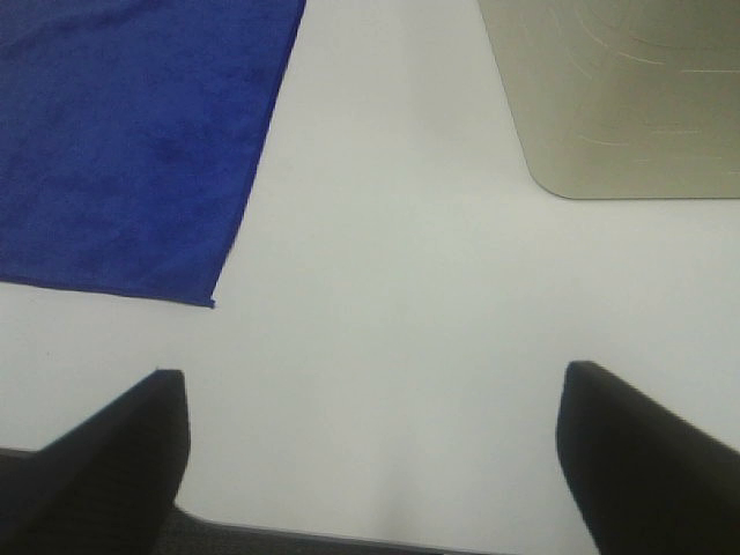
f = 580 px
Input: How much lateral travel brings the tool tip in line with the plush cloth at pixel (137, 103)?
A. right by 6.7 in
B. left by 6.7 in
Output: B
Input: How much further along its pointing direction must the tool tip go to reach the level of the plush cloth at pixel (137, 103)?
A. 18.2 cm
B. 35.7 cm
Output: B
